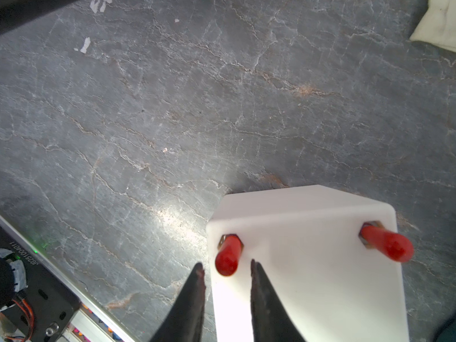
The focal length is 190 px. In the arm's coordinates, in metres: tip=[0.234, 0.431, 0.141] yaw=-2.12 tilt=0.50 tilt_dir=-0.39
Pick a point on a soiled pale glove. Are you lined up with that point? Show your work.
Soiled pale glove: pixel (447, 27)
Where the gripper would land: (226, 275)
Error right in the picture: about 0.208 m
Error up in the picture: about 0.183 m
Picture right, in the arm's axes = (cos(yaw), sin(yaw)) = (cos(-2.12), sin(-2.12)) = (-0.522, -0.853)
Picture up, in the arm's axes = (-sin(yaw), cos(yaw)) = (0.853, -0.522)
Move = error right * picture right + error up * picture up = 0.208 * (-0.522, -0.853) + 0.183 * (0.853, -0.522) = (0.048, -0.273) m
New position = tip + move = (0.234, 0.431) + (0.048, -0.273) = (0.282, 0.158) m
Length of the move = sqrt(0.048^2 + (-0.273)^2) = 0.277 m
Lined up (within 0.02 m)? 0.277 >= 0.02, so no
